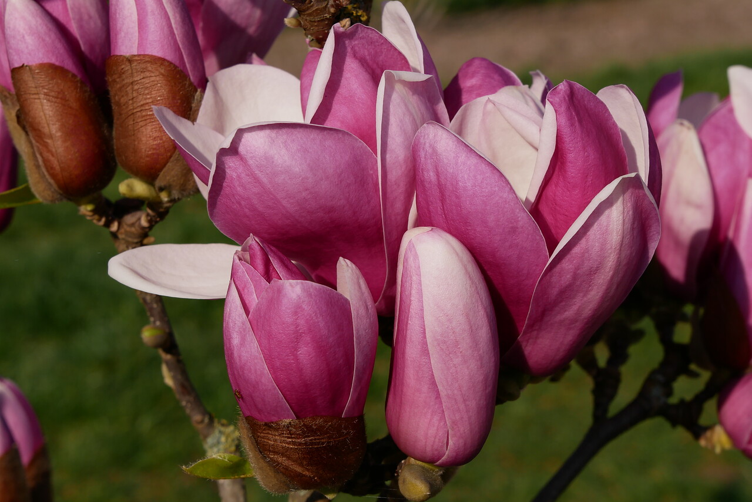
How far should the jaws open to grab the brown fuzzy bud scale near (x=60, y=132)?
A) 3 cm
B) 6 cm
A
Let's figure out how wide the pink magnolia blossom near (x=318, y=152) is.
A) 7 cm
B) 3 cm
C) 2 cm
A
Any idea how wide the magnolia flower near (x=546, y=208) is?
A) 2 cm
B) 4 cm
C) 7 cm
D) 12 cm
C
